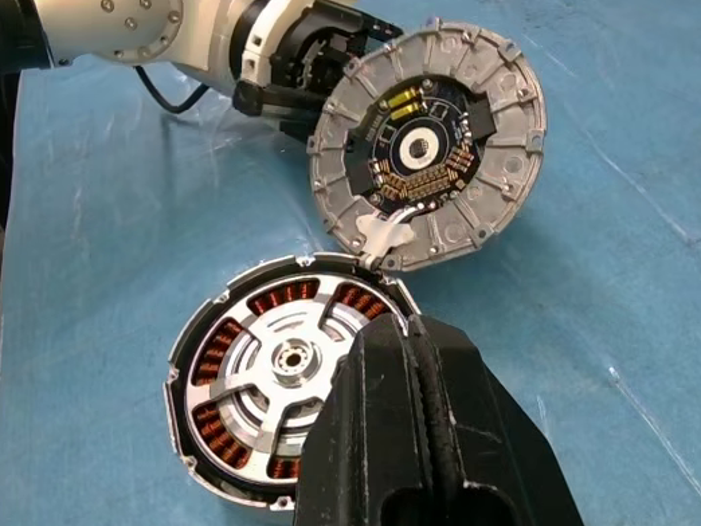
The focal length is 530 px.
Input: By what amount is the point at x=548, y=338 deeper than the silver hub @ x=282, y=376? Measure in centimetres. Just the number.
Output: 2.7
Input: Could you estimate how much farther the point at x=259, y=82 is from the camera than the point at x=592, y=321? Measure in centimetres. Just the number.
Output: 3.1
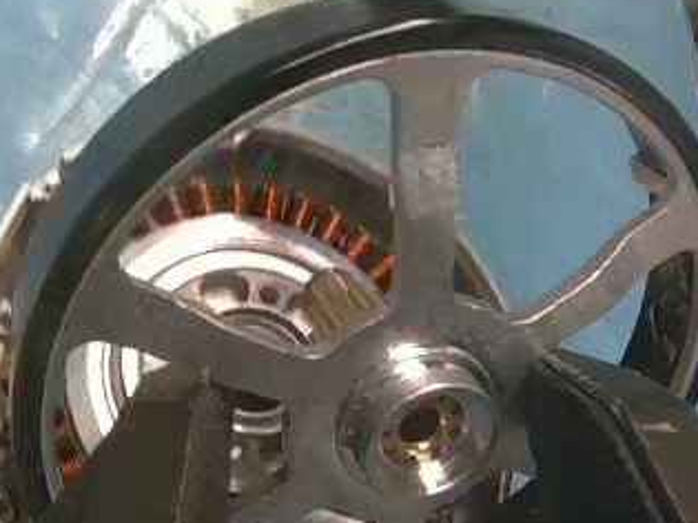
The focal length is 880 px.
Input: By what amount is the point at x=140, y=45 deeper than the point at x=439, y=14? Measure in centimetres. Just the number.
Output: 12.2
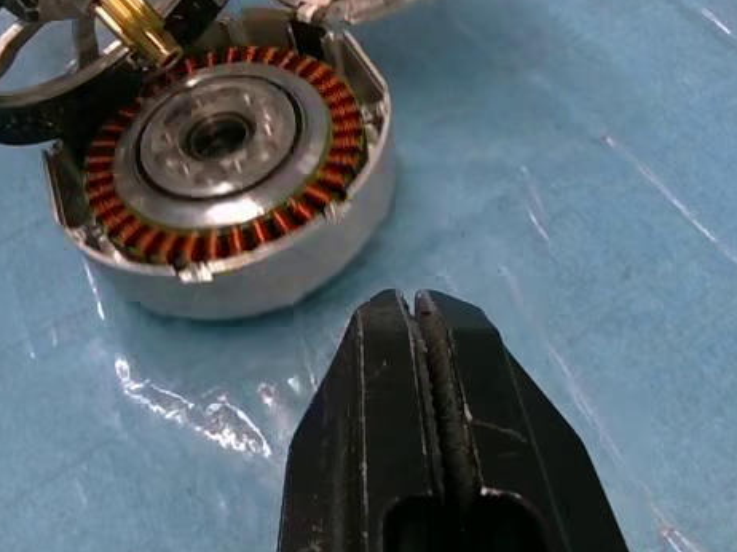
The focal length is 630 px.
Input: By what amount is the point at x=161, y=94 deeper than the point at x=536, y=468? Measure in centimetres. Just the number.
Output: 11.2
